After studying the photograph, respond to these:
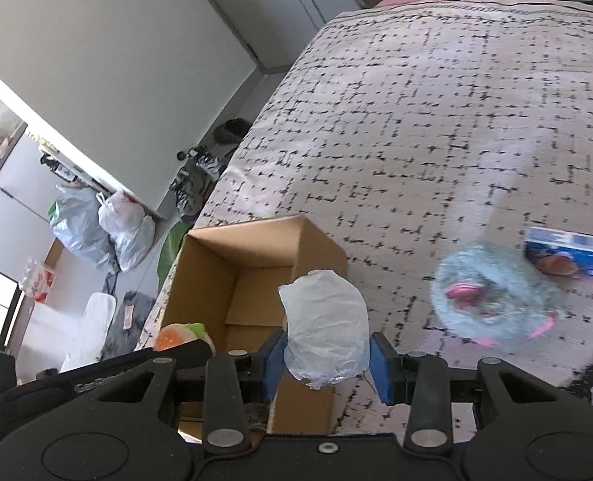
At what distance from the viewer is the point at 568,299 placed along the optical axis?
0.213 m

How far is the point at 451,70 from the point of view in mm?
410

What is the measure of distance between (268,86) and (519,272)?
1.634 meters

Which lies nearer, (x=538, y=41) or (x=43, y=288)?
(x=538, y=41)

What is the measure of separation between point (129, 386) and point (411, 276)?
27.6 cm

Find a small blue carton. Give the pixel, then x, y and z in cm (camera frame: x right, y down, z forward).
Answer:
(567, 252), at (19.1, 0.7, 19.1)

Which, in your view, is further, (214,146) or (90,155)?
(214,146)

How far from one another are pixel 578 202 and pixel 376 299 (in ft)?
0.719

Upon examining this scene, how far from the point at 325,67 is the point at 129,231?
1.109 metres

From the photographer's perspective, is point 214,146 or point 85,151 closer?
point 85,151

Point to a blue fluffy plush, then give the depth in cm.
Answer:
[489,302], 20.5 cm

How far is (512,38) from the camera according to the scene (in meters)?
0.381

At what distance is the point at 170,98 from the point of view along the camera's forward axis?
134.5 centimetres

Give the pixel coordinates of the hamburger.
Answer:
[181,336]

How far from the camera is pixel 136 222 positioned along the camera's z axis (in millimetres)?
1341

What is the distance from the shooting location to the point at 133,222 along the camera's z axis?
1334mm

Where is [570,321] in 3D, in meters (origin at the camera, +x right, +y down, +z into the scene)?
(0.214, 0.062, 0.205)

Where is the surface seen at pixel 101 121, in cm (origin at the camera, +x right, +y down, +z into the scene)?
(-76.7, -46.3, 113.8)

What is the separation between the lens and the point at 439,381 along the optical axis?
74mm

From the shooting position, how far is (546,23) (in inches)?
13.81
